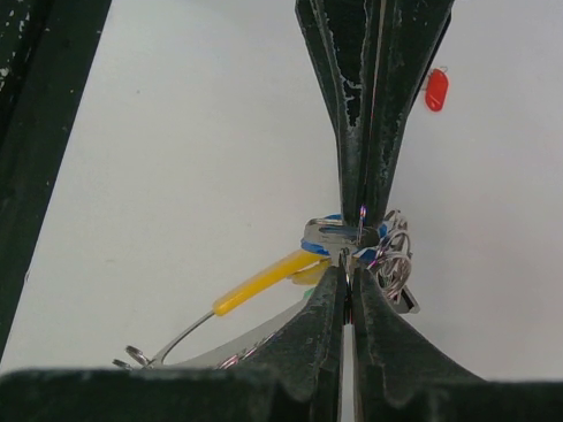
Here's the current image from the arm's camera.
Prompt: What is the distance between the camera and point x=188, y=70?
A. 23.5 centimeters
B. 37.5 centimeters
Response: B. 37.5 centimeters

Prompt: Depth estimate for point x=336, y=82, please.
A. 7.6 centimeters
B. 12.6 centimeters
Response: B. 12.6 centimeters

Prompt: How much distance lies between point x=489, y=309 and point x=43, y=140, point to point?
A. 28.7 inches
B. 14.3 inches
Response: B. 14.3 inches

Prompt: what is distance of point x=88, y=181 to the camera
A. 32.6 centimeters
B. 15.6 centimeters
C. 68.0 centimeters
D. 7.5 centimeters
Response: A. 32.6 centimeters

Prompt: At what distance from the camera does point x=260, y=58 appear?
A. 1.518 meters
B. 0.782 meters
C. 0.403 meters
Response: C. 0.403 meters

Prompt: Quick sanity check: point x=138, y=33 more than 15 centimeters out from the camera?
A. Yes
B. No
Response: A. Yes

